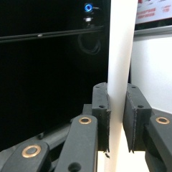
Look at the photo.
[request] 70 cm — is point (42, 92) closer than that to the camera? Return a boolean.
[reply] false
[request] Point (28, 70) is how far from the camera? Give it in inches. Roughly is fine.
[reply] 54 in or so.
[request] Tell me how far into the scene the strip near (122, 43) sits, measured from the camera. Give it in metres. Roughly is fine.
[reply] 0.08 m from the camera.
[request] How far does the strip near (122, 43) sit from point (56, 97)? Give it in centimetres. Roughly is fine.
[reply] My estimate is 154 cm.
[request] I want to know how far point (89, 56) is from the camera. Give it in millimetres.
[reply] The camera is 1669 mm from point (89, 56).
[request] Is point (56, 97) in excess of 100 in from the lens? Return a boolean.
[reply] false
